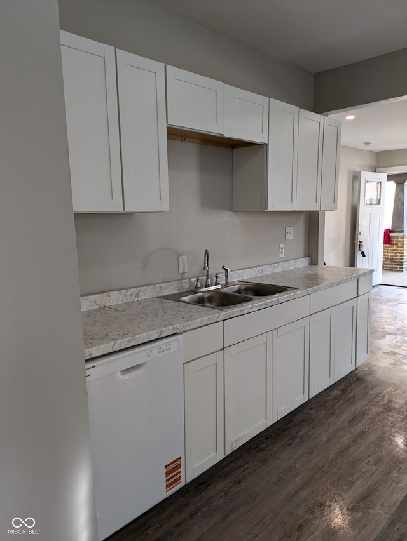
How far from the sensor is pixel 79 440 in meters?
1.29

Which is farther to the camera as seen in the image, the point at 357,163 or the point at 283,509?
the point at 357,163

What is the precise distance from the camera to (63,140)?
117cm

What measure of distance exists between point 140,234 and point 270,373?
1182mm

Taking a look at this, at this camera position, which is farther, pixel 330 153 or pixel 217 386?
pixel 330 153

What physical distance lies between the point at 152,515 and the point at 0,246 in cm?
151

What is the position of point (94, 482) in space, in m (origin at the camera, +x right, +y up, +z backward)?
(-0.43, -0.84, -1.53)

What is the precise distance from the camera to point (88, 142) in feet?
5.80

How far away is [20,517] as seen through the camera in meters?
1.14

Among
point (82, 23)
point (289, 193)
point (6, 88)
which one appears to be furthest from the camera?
point (289, 193)

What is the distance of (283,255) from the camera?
11.8 feet

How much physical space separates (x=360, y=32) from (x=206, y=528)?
3.23 m

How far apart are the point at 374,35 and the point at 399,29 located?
0.16 metres

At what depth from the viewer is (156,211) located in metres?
2.08

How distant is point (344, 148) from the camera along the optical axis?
6.89m

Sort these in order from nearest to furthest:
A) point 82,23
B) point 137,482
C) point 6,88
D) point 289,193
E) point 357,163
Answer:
point 6,88
point 137,482
point 82,23
point 289,193
point 357,163

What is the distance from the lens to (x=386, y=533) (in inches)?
67.9

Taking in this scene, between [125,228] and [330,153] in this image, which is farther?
[330,153]

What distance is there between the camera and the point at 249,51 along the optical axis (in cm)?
297

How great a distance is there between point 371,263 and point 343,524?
6.35m

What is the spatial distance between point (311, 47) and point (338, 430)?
2.84m

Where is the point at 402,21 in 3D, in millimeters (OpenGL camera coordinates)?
(1339, 1672, -2604)

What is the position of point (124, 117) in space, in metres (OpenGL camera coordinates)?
(-0.38, 0.74, -1.88)
